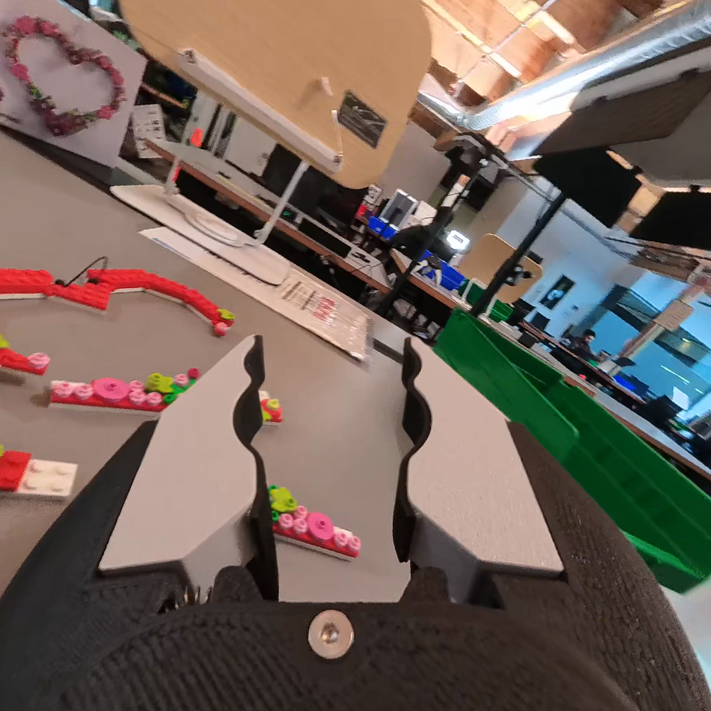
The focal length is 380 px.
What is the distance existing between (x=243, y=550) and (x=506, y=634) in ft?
0.150

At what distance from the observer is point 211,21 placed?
41.4cm

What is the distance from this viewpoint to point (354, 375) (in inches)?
15.92

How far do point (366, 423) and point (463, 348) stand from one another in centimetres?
17.9

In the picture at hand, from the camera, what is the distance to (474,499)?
2.88 inches

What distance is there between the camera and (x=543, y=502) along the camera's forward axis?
0.073 meters

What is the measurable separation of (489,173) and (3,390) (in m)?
1.765

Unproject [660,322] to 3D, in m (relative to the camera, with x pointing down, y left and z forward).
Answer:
(-0.362, -3.611, 4.771)

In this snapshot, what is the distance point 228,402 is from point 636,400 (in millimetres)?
5916

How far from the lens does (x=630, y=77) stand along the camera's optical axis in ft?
1.497

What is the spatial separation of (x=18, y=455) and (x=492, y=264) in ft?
6.471

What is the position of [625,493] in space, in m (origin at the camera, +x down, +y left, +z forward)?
(0.151, -0.287, 0.416)

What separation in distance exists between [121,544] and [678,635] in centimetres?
8.7

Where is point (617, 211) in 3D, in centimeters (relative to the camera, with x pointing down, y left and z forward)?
(-22.1, -40.6, 63.2)

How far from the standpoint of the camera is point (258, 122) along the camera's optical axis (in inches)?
18.32

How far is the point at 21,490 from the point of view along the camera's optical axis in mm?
129

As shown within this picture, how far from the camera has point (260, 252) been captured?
576 mm

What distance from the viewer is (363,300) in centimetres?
263.4
